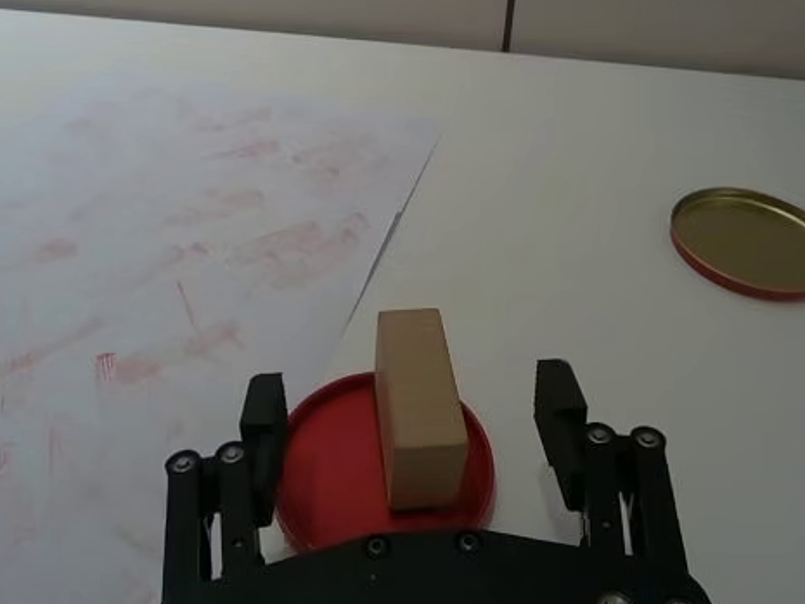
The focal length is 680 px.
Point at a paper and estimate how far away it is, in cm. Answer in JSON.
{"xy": [101, 284], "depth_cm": 25.9}
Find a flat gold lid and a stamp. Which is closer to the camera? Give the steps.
Flat gold lid: at (753, 244), depth: about 28.5 cm
Stamp: at (418, 405), depth: about 17.3 cm
Compare the depths: 17.3 < 28.5
Answer: stamp
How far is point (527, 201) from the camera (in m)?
0.306
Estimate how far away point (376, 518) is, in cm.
18.5
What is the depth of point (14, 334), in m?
0.238
